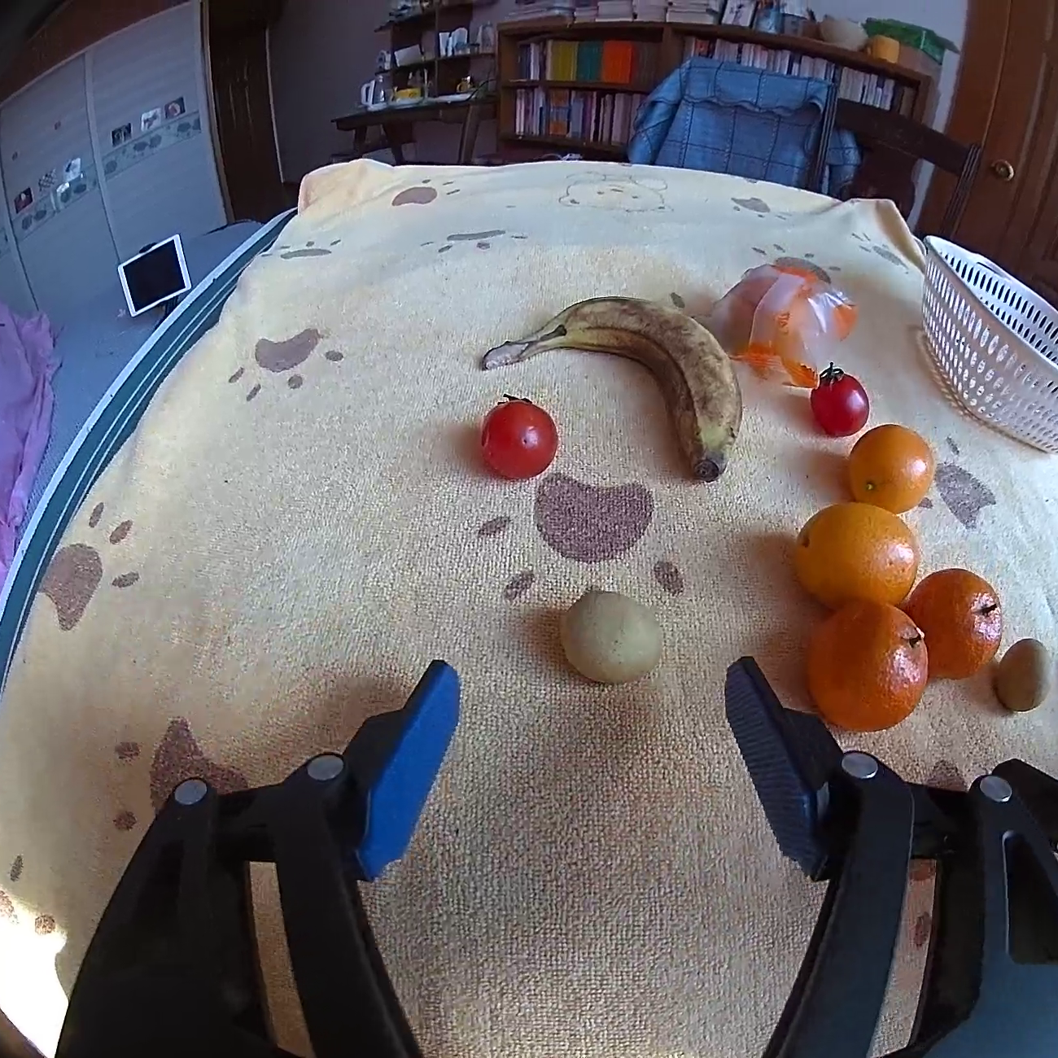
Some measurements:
Looking from the camera, where would a wedge on the small red tomato at (517, 439) stop it from drifting sideways into the banana, left or right?
Answer:
right
Which direction, right or left, should a viewer glance to move from the small red tomato at (517, 439) over to the banana in this picture?
Answer:
right
